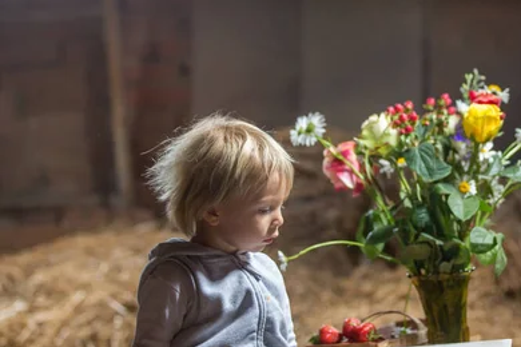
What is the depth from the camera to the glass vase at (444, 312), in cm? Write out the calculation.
Opposite edges: (440, 274), (440, 343)
Physical size across the view ≈ 13.7 cm
Size in the image = 343 − 274 = 69 px
Focal length ≈ 1020 px
Depth = focal length × physical size ÷ size in the image = 1020 × 13.7 ÷ 69 = 202.5 cm
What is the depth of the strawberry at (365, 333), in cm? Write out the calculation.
Opposite edges: (353, 332), (375, 332)
Physical size across the view ≈ 4.4 cm
Size in the image = 375 − 353 = 22 px
Depth = focal length × physical size ÷ size in the image = 1020 × 4.4 ÷ 22 = 204.0 cm
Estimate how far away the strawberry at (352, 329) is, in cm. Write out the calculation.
Opposite edges: (354, 317), (347, 339)
Physical size across the view ≈ 4.6 cm
Size in the image = √((354 − 347)² + (339 − 317)²) = 23 px
Depth = focal length × physical size ÷ size in the image = 1020 × 4.6 ÷ 23 = 204.0 cm
